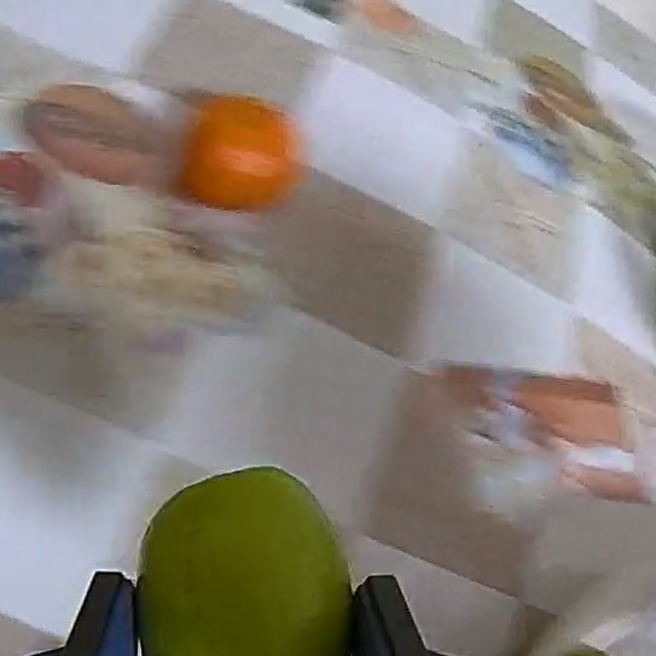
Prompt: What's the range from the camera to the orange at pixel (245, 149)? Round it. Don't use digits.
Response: twenty-two centimetres

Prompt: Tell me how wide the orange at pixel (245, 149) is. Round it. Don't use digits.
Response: four centimetres

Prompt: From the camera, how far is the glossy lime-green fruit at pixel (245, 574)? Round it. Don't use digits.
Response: eleven centimetres

